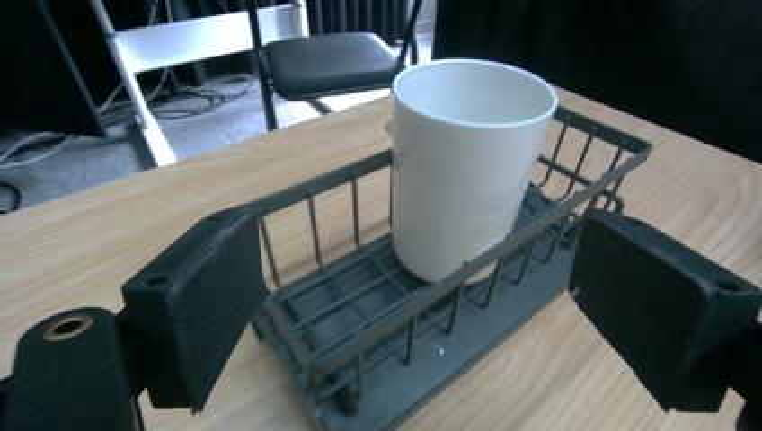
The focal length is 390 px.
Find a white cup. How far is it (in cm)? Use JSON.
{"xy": [466, 162], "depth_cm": 15.9}
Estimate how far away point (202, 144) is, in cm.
159.9
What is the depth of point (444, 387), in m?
0.22
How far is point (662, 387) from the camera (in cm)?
7.2
